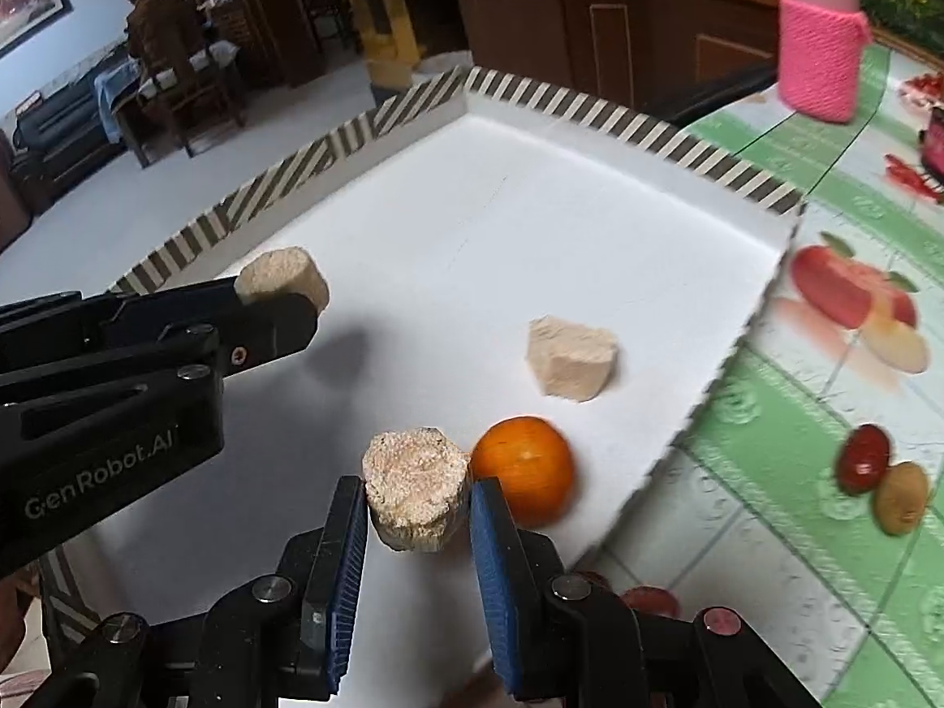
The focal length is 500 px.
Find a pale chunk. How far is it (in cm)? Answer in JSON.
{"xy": [571, 356], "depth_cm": 16.1}
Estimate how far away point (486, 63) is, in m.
1.400
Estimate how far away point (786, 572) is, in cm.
11.6
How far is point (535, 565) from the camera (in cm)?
8.6
